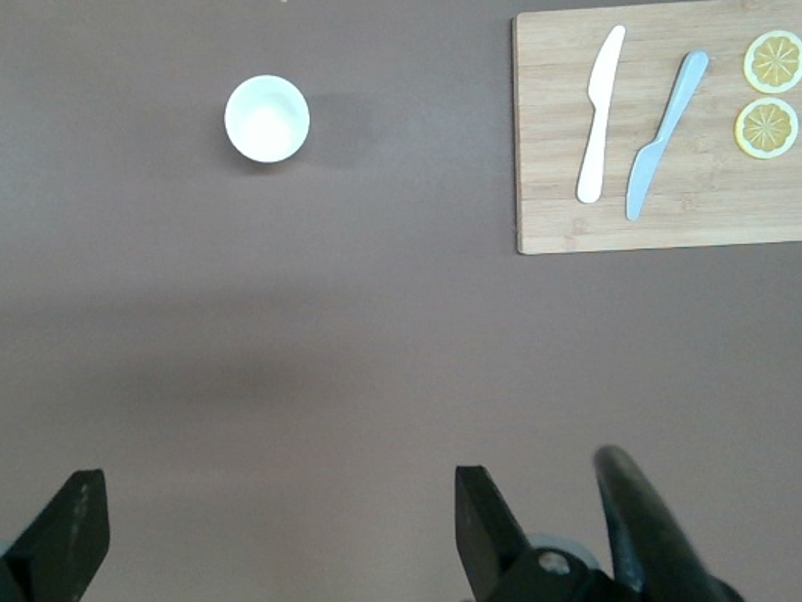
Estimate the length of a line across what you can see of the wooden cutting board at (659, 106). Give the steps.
Real size ≈ 23.6 cm
Edge pixels: (655, 5), (666, 245)
Apparent size = √((666 − 655)² + (245 − 5)²) = 240 px
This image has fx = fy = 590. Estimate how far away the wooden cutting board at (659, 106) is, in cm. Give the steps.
Depth = focal length × real size ÷ apparent size = 590 × 23.6 ÷ 240 = 58.0 cm
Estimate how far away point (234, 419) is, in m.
0.64
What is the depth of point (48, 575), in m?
0.12
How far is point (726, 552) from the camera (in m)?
0.63
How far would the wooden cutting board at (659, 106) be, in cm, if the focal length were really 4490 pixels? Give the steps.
Depth = focal length × real size ÷ apparent size = 4490 × 23.6 ÷ 240 = 441.5 cm
